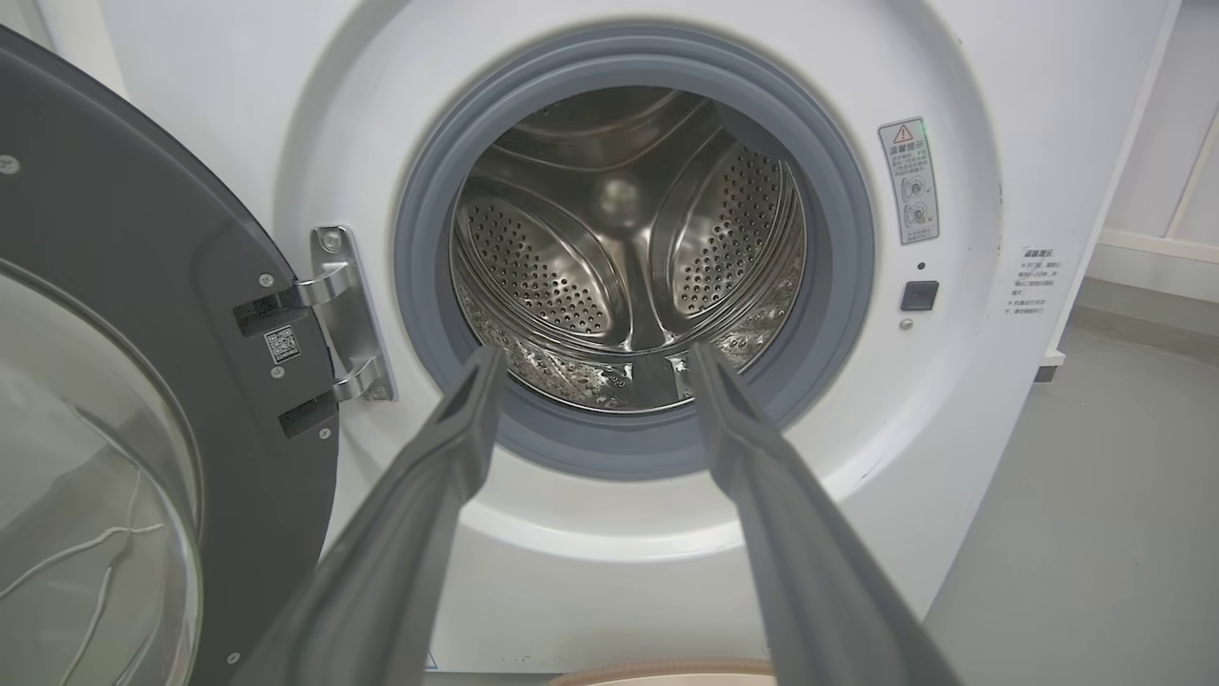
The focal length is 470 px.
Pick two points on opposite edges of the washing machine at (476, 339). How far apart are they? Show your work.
Real size ≈ 57.6 cm
Edge pixels: (89, 339), (1049, 339)
Size in the image = 1049 - 89 = 960 px
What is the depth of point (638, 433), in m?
0.446
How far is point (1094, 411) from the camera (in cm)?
92.5
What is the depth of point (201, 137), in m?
0.279
